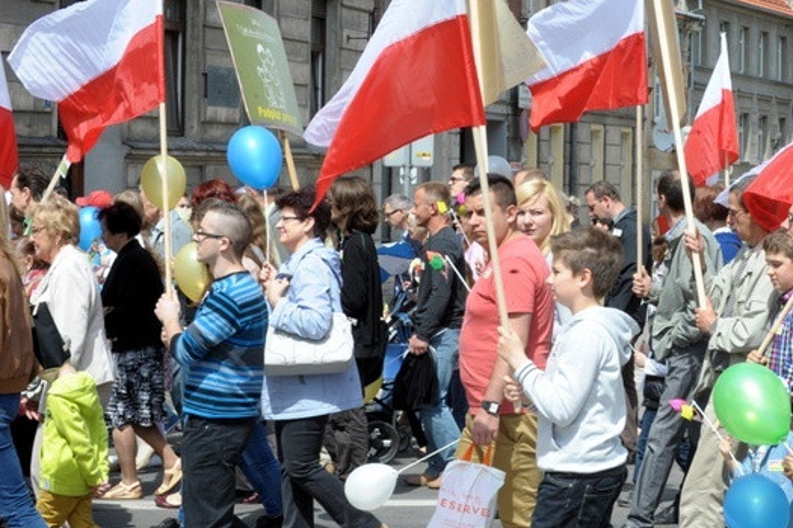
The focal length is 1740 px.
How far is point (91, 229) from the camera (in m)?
12.36
